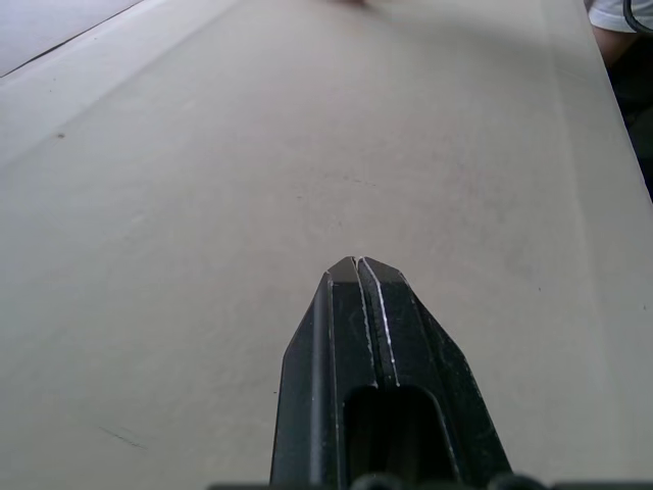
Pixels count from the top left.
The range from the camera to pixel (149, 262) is 15.9 cm.
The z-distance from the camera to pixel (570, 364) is 16.6 cm.
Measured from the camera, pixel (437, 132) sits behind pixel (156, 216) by 8.1 cm.
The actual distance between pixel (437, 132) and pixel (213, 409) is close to 20.8 cm.
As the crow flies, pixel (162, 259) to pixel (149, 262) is 0.5 cm.
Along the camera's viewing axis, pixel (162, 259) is 16.1 cm out.
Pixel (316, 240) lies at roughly 18.1 cm from the camera.
